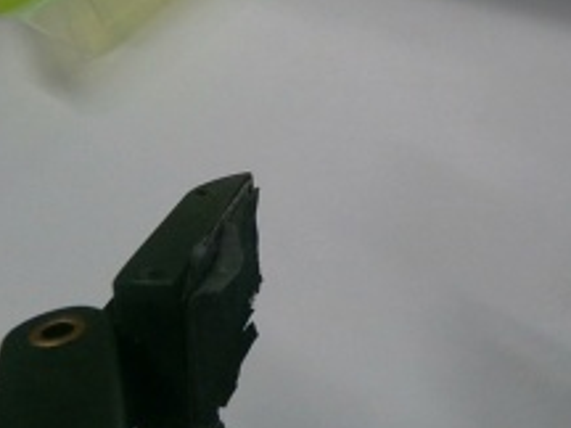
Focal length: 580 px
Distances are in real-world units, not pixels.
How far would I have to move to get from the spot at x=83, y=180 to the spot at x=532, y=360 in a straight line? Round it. Approximately 0.21 m
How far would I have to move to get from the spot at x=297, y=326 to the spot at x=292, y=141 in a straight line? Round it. Approximately 0.07 m
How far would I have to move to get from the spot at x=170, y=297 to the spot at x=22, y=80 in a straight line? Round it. Approximately 0.31 m
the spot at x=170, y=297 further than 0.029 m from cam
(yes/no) Yes
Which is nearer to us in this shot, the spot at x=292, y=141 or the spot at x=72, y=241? The spot at x=292, y=141
